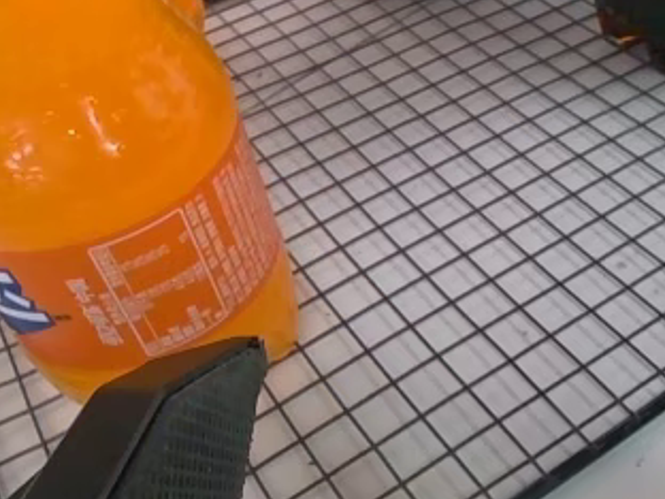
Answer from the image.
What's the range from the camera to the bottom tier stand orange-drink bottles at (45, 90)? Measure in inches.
6.0 inches.
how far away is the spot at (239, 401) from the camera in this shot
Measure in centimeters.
10.0 centimeters.
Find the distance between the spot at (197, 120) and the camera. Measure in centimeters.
17.0 centimeters.
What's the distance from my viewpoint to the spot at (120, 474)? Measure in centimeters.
7.2 centimeters.
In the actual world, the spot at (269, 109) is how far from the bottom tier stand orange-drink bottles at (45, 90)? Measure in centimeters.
15.1 centimeters.
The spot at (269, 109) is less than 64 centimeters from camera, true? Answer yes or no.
Yes.
